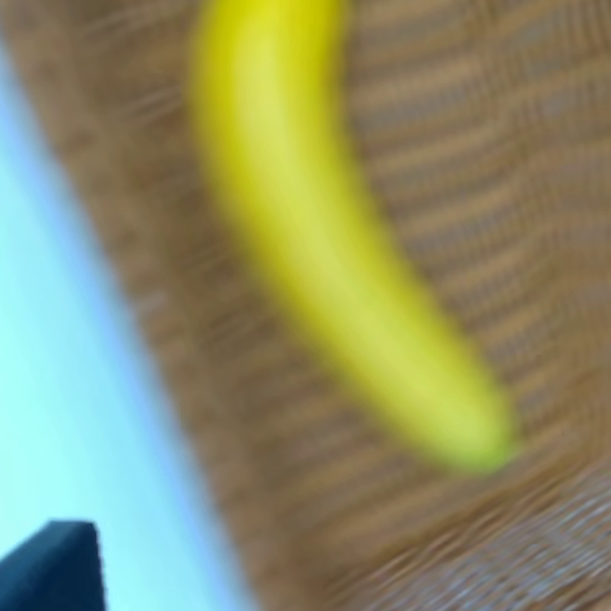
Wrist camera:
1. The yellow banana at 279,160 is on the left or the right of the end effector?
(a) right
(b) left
b
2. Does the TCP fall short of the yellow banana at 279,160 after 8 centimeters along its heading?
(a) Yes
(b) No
a
